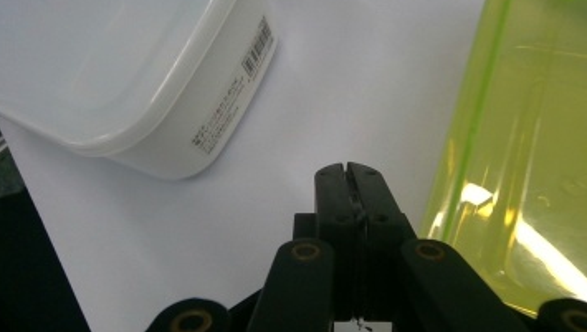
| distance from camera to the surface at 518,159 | 5.8 inches |
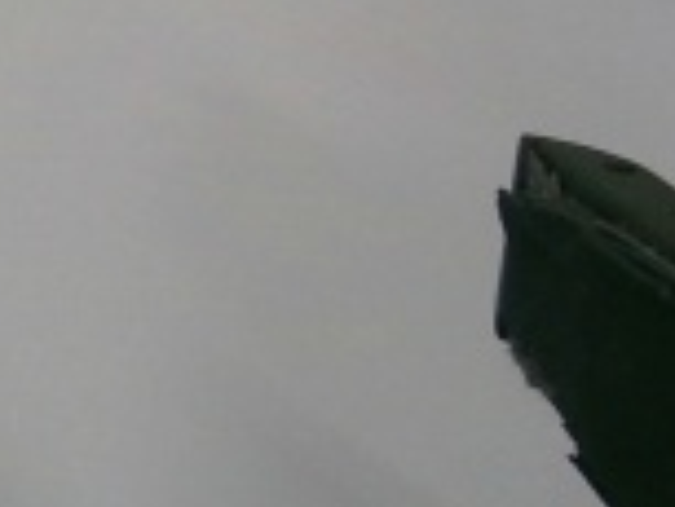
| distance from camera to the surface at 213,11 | 9.2 inches |
